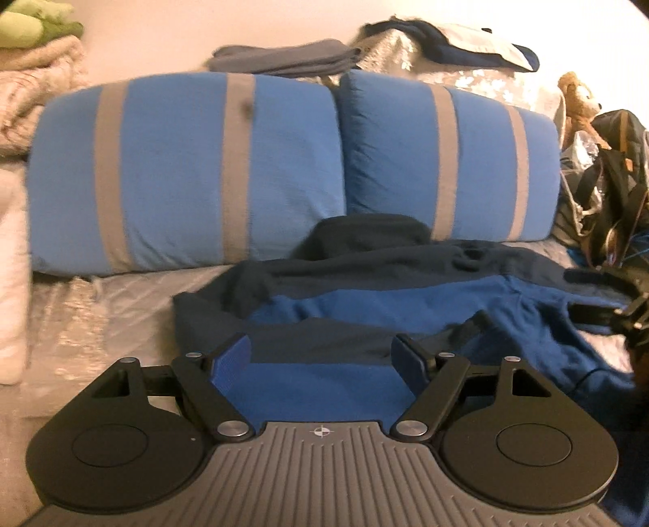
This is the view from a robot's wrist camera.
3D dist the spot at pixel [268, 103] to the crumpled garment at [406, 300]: 36.5 cm.
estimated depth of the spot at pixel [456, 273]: 48.3 cm.
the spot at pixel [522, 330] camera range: 36.6 cm.
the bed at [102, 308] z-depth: 35.5 cm.
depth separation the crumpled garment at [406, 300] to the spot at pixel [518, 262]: 8.2 cm.
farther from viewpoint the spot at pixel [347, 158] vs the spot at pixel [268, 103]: The spot at pixel [347, 158].
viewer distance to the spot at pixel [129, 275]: 42.3 cm.
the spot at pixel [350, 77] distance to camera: 45.5 cm.
